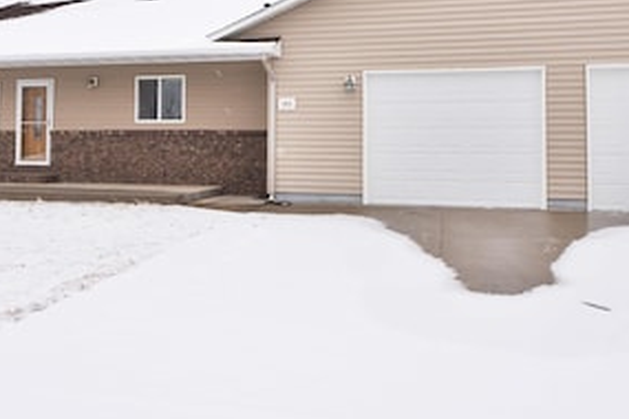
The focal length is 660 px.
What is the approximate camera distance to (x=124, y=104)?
12.4m

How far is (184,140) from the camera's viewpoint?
40.0 ft

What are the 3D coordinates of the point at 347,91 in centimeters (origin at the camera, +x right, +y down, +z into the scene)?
(52, -196, 1071)

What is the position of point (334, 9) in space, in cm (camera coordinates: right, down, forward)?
(32, -330, 1059)

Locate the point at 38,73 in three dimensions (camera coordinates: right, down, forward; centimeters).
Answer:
(-562, -276, 1265)

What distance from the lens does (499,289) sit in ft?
17.7

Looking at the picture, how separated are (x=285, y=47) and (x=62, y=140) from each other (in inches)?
201

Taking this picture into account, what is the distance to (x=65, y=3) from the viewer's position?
16487mm

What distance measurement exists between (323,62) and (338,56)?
0.90ft

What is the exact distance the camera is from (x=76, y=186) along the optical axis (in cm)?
1149

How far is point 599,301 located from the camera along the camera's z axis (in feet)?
16.9

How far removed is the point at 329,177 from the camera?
35.9ft

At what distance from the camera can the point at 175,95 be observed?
12201 mm

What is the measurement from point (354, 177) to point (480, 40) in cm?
290

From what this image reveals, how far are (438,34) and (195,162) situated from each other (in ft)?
16.2

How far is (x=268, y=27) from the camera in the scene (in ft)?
35.5
